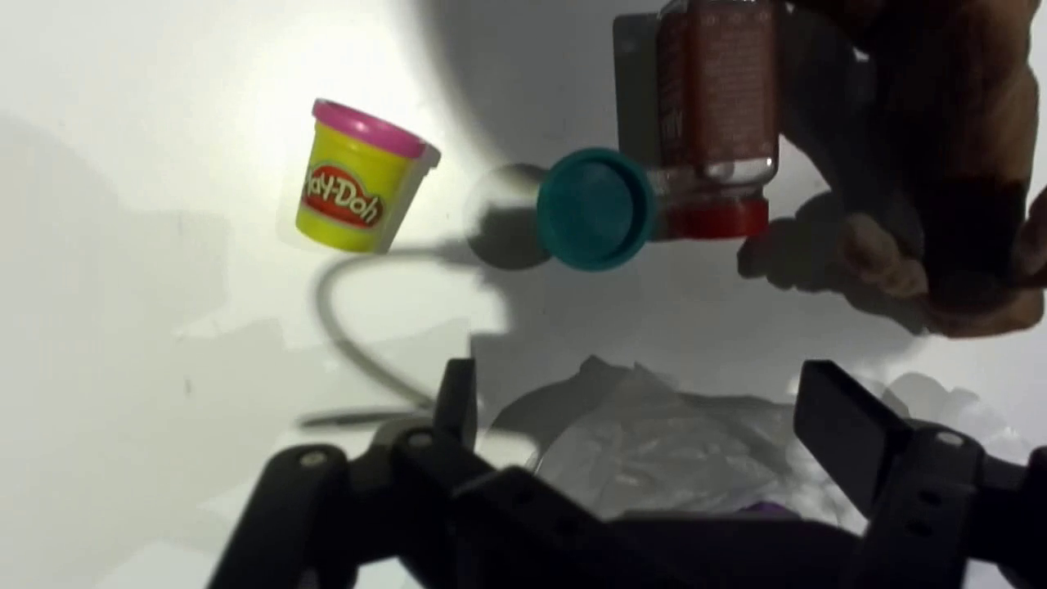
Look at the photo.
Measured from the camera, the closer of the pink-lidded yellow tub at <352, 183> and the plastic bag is the pink-lidded yellow tub.
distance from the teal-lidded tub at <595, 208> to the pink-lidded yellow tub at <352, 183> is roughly 10.3 centimeters
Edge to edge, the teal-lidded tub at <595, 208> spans 4.9 centimeters.
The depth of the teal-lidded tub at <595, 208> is 25.4 centimeters.
